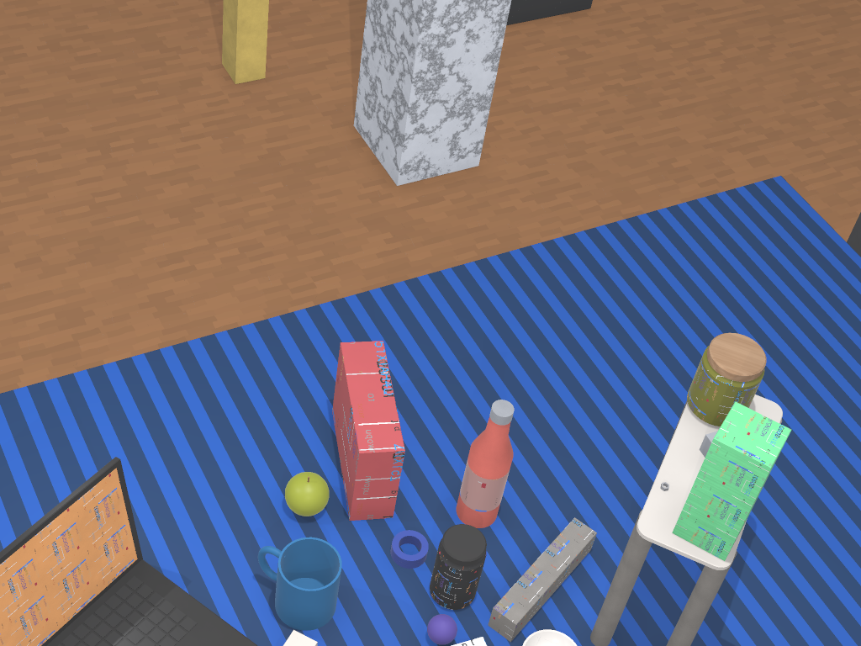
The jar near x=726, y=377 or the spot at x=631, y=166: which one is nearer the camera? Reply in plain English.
The closer one is the jar near x=726, y=377.
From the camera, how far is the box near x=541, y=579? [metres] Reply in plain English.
Depth: 1.86 m.
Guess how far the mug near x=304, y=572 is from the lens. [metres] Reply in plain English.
Depth: 1.85 m.
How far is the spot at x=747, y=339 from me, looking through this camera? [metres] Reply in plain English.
The depth is 1.74 m.
